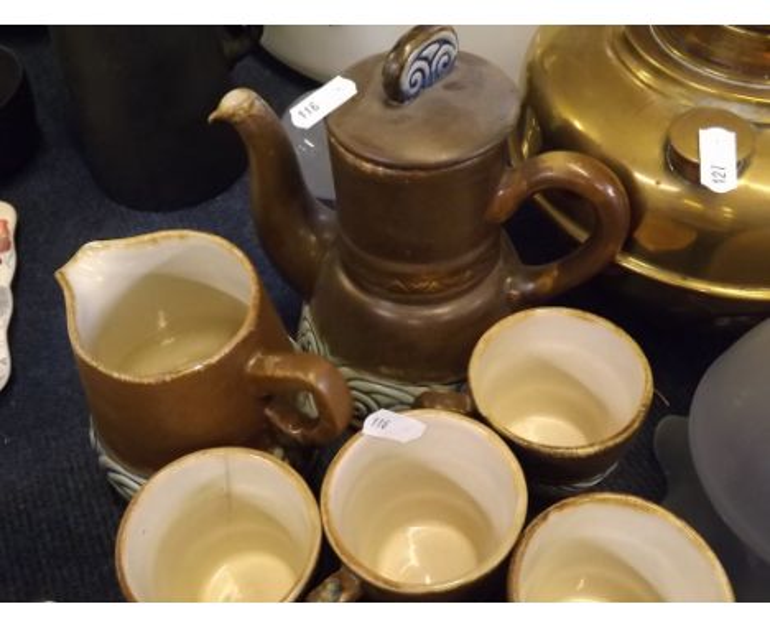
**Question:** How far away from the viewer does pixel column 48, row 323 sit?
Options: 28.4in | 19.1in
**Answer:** 28.4in

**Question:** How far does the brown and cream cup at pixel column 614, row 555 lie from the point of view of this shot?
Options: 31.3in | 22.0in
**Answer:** 22.0in

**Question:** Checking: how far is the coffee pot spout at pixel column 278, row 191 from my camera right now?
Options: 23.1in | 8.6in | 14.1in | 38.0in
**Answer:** 23.1in

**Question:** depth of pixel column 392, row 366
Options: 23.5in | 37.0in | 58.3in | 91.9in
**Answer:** 23.5in

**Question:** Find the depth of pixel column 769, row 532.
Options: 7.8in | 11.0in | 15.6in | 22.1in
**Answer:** 22.1in

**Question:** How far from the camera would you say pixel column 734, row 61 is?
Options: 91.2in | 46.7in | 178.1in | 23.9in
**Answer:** 23.9in

